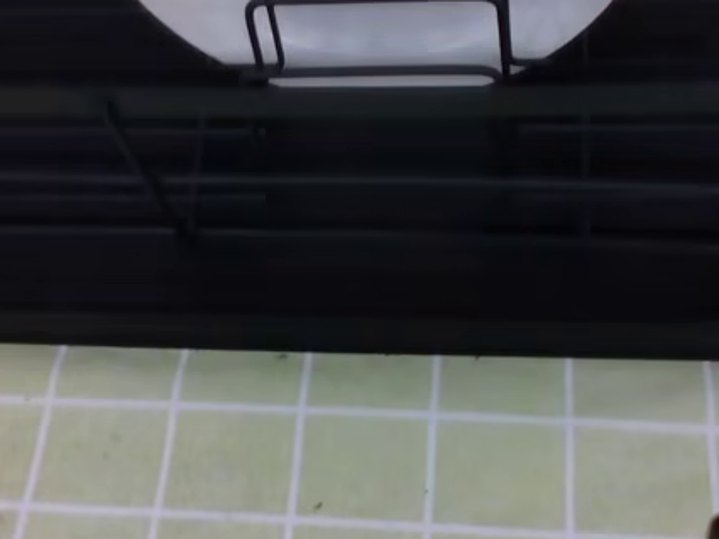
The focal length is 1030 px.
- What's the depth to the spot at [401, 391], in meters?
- Approximately 0.376 meters.
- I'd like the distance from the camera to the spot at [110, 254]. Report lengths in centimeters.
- Approximately 40.3 centimeters.
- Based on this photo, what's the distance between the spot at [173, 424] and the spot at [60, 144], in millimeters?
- Approximately 130 millimeters.
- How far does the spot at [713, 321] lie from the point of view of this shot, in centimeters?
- Approximately 36.3 centimeters.
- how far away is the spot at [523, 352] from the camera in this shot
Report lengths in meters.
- Approximately 0.377 meters.
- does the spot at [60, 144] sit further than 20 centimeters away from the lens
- Yes.
